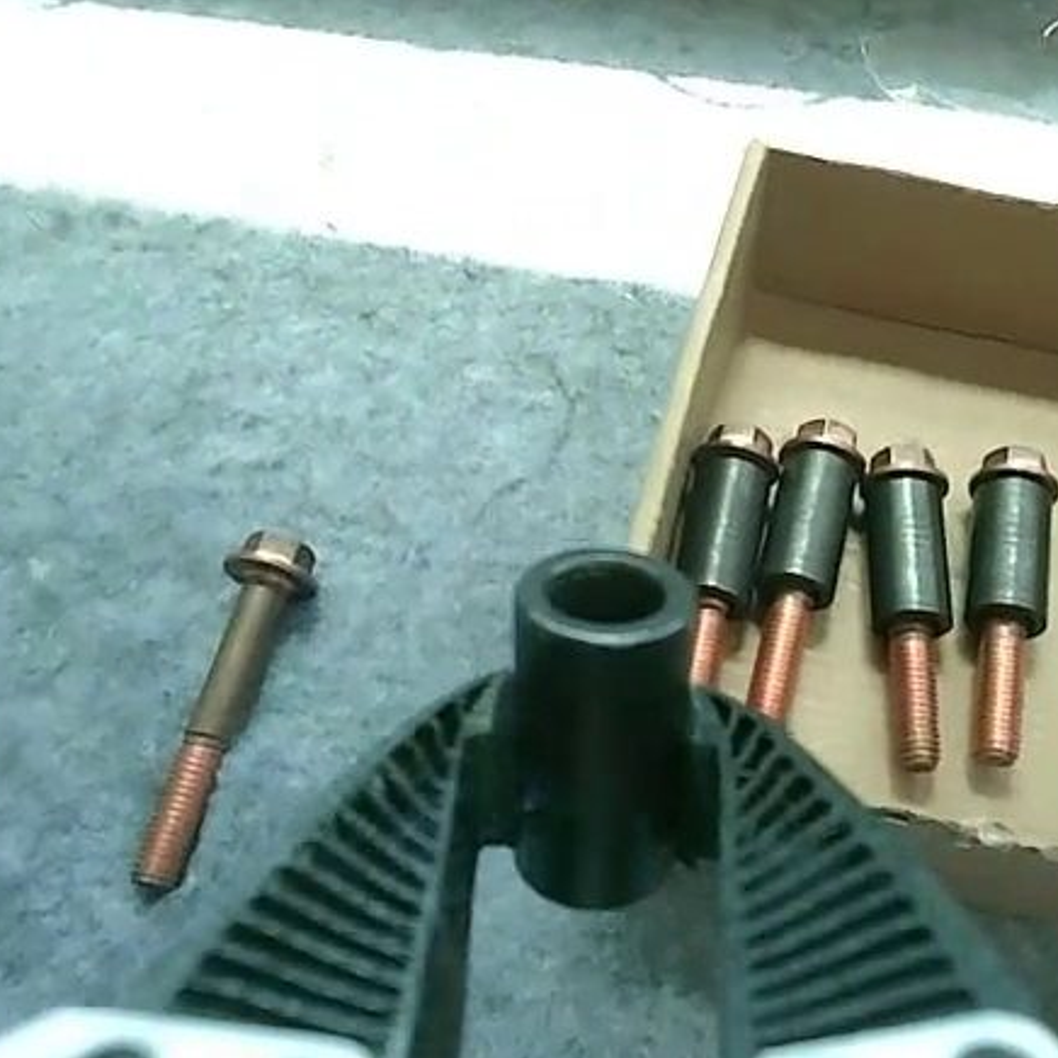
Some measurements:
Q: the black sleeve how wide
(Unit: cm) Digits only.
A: 2.0
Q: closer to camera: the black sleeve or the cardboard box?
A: black sleeve
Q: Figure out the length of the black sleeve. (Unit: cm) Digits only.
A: 3.9
